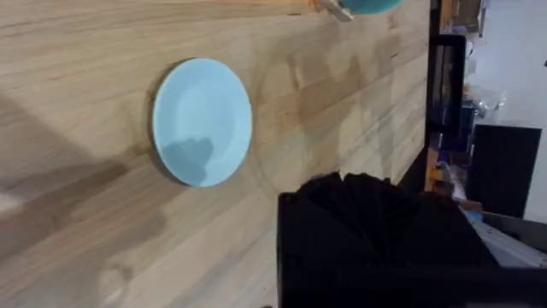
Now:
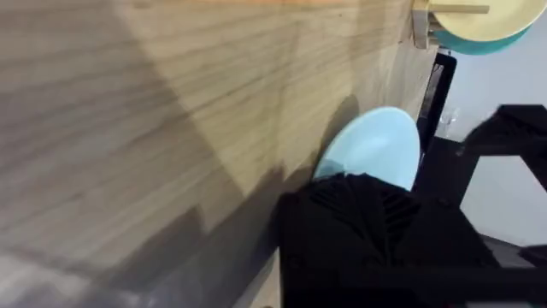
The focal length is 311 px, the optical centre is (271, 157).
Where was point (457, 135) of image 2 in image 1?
[511, 119]
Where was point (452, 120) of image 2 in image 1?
[500, 104]
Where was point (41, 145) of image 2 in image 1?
out of view
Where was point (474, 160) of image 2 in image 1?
[535, 142]
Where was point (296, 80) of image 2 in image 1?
[84, 29]
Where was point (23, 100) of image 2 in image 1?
out of view
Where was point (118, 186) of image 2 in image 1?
out of view
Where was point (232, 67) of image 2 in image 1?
out of view
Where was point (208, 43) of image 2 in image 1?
out of view
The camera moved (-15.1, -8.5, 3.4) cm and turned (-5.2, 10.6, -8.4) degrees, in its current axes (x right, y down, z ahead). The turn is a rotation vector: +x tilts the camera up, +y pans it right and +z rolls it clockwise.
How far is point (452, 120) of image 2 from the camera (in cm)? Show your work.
In image 1: (500, 104)
Lens distortion: small
Corrected for the turn = (500, 104) rotated by (5.2, -10.6, 8.4) degrees = (430, 109)
Disparity in x = 430 - 452 = -22 px
Pixels from centre = 430 - 271 = 159 px
Depth = (focal length * move right - pixels from centre * move ahead) / disparity = (311 * (-15.1) - 159 * 3.4) / (-22) = (-4696.1 - 540.6) / (-22) = -5236.7 / (-22) = 238.0 cm
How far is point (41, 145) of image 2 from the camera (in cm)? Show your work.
In image 1: out of view, so can't triangulate
Depth ≈ 5.3 cm
